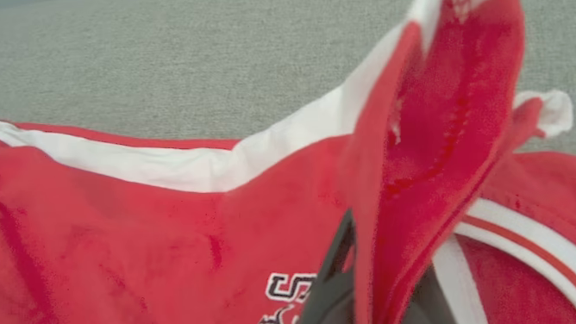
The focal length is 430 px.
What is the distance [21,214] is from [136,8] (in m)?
0.162

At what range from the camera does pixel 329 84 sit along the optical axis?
215 millimetres

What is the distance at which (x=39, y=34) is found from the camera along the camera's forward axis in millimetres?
317

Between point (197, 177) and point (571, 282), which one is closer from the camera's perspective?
point (571, 282)

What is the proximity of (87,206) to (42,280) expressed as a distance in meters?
0.033

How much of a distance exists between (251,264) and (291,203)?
0.086 feet

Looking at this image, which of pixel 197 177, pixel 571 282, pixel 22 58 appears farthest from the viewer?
pixel 22 58

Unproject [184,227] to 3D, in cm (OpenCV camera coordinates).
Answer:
(-4.1, 2.6, 17.4)

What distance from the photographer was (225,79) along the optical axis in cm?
23.7

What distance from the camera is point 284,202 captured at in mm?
161

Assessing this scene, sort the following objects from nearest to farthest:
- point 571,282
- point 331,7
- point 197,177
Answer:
point 571,282 < point 197,177 < point 331,7

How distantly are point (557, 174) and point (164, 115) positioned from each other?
191 mm

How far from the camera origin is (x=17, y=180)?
0.202 m

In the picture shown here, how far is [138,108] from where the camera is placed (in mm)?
246

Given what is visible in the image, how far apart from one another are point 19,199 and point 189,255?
0.084 meters

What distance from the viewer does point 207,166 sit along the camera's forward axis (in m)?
0.192

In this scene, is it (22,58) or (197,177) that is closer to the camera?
(197,177)

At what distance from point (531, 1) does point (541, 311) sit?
0.165 meters

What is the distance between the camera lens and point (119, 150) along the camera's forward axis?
0.214 m

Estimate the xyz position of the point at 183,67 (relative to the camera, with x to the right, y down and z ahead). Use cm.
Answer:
(-5.8, -5.2, 25.1)

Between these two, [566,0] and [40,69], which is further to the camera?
[40,69]

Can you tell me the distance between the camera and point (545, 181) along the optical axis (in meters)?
0.127

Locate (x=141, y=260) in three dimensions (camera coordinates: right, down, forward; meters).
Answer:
(-0.056, 0.038, 0.171)
